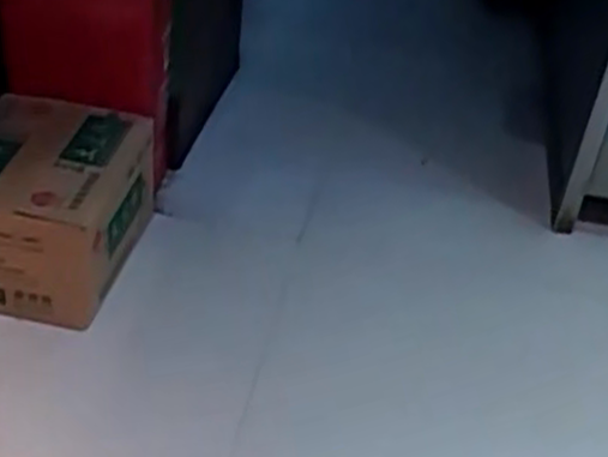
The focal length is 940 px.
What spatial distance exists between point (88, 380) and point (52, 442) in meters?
0.130

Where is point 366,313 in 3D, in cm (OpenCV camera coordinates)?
(11.1, 15.3, 169.4)

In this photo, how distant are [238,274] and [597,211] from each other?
0.713 meters

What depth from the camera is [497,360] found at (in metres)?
1.709

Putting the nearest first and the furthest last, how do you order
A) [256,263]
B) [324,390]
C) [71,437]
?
[71,437], [324,390], [256,263]

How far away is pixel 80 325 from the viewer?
1498mm

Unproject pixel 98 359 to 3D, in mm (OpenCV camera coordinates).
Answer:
(-331, 211, 1500)

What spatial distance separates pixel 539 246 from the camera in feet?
6.134

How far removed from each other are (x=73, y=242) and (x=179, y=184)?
538 millimetres

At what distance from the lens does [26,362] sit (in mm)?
1479

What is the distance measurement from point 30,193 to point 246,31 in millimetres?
1085

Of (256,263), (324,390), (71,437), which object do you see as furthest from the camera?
(256,263)

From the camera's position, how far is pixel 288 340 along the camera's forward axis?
1.595 metres

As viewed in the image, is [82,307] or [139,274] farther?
[139,274]

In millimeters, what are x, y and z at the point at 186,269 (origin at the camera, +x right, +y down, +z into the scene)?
(-212, 73, 1688)

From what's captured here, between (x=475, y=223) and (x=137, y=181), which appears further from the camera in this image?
(x=475, y=223)

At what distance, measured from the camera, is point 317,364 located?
1574mm

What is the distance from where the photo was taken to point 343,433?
1.523 m

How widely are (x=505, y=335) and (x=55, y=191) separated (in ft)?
2.784

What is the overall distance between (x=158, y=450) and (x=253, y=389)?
18.6 centimetres

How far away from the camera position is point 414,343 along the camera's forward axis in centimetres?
170.0

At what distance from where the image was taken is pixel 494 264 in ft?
6.073

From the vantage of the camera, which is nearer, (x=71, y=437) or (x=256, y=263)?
(x=71, y=437)
